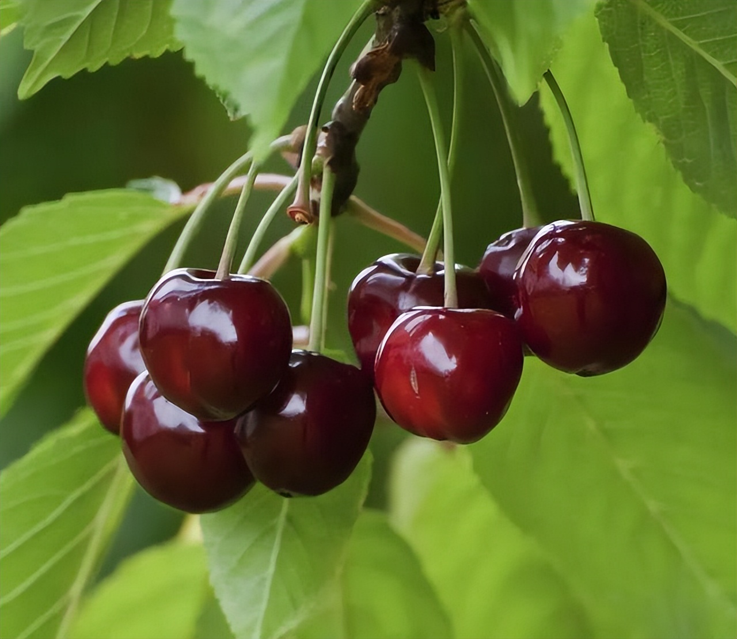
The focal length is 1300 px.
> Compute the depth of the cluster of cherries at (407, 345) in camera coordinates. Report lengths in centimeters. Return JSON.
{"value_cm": 19.6}
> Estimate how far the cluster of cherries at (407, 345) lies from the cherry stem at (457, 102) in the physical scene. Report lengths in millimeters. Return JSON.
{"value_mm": 59}
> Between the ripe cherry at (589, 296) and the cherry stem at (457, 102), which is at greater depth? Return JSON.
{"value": "cherry stem"}
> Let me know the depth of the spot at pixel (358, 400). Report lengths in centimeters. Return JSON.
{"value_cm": 20.9}
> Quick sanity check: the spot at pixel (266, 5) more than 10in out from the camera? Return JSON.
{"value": false}
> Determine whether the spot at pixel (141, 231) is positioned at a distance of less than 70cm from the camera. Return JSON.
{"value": true}
